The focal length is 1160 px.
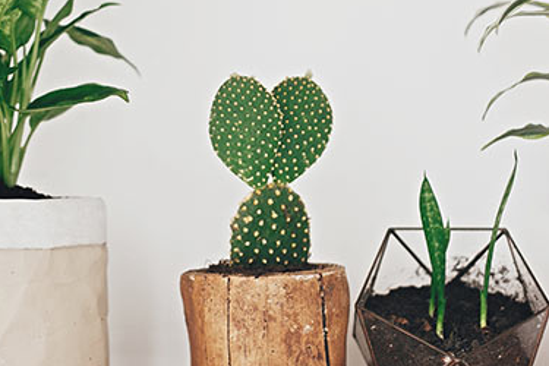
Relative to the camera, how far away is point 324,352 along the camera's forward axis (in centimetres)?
91

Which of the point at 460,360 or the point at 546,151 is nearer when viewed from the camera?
the point at 460,360

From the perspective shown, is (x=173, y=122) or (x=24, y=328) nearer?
(x=24, y=328)

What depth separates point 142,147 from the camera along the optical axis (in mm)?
1143

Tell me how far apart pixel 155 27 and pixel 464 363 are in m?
0.46

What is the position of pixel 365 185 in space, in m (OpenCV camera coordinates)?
(0.09, 0.00, 1.17)

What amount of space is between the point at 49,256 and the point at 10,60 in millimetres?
173

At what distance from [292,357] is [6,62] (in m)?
0.33

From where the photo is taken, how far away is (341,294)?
36.5 inches

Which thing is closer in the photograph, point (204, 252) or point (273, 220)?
point (273, 220)

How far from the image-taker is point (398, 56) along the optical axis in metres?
1.17

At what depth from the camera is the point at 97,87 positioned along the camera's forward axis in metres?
0.93

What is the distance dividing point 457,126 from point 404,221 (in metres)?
0.11

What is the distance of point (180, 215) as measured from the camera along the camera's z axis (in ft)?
3.77

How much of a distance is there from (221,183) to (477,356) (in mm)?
340

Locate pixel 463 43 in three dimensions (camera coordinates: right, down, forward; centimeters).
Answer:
(19, -14, 118)

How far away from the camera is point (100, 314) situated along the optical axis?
94cm

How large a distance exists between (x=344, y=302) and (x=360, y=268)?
237 millimetres

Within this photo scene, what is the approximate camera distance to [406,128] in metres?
1.17

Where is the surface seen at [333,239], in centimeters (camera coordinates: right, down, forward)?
(6, 6, 116)

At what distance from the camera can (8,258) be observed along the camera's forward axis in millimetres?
886
